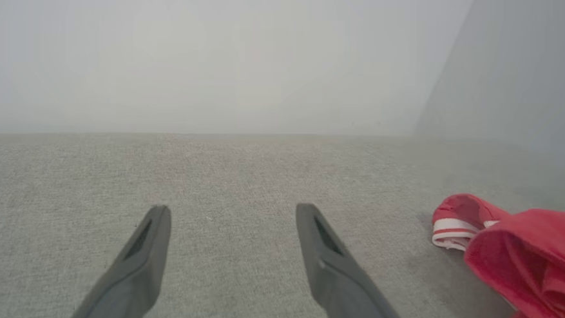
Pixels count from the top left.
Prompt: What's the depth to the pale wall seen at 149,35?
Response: 431 mm.

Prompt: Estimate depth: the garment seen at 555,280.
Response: 172 mm.

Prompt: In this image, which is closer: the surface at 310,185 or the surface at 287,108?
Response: The surface at 310,185.

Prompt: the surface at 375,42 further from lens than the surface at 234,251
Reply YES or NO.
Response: YES.

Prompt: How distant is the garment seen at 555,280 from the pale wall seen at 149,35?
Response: 480 mm.

